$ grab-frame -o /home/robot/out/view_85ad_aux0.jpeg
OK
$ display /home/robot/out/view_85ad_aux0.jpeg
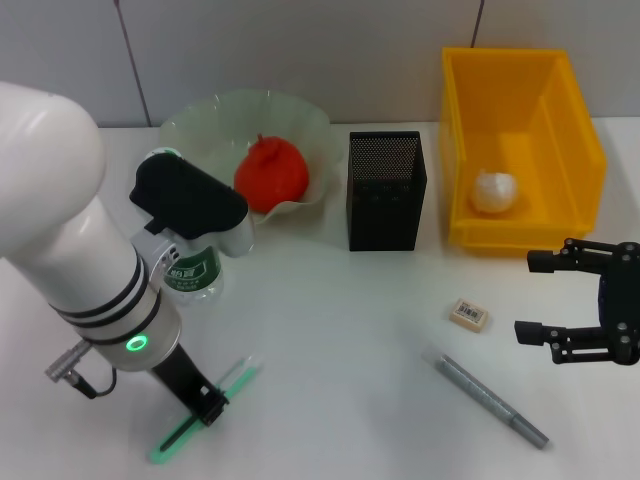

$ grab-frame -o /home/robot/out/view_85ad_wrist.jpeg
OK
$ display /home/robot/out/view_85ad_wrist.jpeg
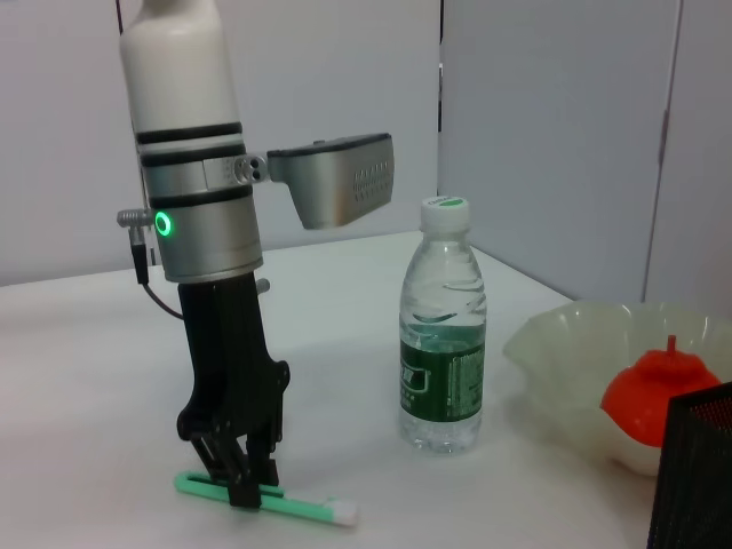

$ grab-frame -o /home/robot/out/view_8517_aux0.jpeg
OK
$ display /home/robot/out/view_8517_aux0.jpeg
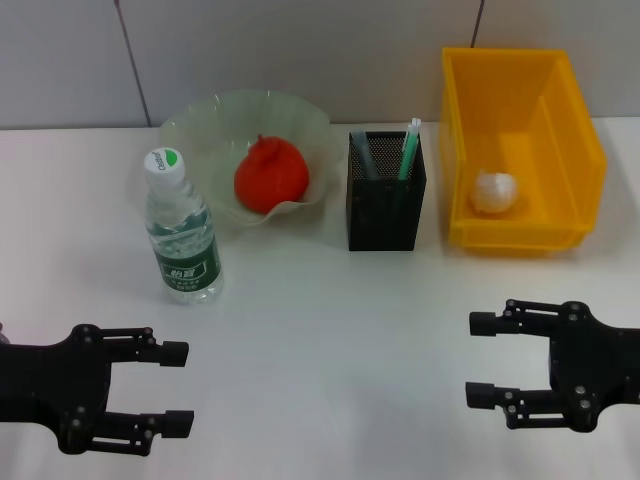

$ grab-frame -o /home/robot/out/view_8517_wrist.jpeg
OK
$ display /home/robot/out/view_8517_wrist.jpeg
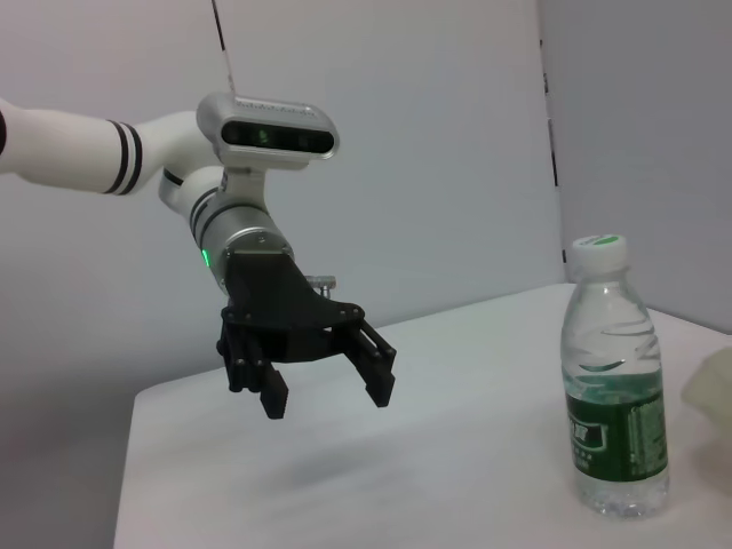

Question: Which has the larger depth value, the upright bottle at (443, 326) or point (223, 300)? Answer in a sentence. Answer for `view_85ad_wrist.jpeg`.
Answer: Comparing the upright bottle at (443, 326) with point (223, 300), the object at greater depth is the upright bottle at (443, 326).

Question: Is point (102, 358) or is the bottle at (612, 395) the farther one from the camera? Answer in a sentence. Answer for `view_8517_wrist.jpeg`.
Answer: Measured from the camera, the farther of point (102, 358) and the bottle at (612, 395) is point (102, 358).

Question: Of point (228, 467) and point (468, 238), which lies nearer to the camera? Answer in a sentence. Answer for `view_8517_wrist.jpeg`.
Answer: Of point (228, 467) and point (468, 238), the lower depth value goes to point (228, 467).

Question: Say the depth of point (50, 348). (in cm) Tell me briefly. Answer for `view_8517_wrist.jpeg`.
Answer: The z-distance from the camera to point (50, 348) is 84.9 cm.

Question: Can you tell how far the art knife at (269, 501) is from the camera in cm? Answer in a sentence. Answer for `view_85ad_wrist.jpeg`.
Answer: The distance from the camera to the art knife at (269, 501) is 43.8 cm.

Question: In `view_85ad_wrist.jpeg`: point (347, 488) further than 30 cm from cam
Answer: yes

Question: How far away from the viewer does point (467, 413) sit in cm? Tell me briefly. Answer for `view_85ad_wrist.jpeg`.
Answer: In camera coordinates, point (467, 413) has a depth of 48.3 cm.

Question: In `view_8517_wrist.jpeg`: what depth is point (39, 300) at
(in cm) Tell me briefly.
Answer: The distance from the camera to point (39, 300) is 83.4 cm.

